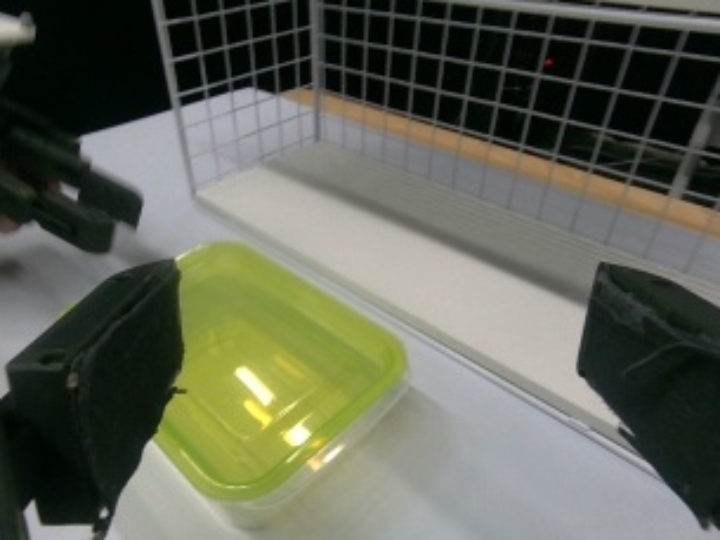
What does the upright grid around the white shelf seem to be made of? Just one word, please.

Metal

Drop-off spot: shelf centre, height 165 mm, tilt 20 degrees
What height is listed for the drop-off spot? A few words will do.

165 mm

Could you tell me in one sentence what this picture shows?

A robot gripper's dark fingers frame a clear plastic box with a yellow-green lid on a pale tabletop, beside a white shelf with wire mesh sides.

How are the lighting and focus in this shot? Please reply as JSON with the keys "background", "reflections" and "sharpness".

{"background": "very dark", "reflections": "bright glints on the box lid", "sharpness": "slightly soft"}

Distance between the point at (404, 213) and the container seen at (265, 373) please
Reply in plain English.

They're about 185 mm apart.

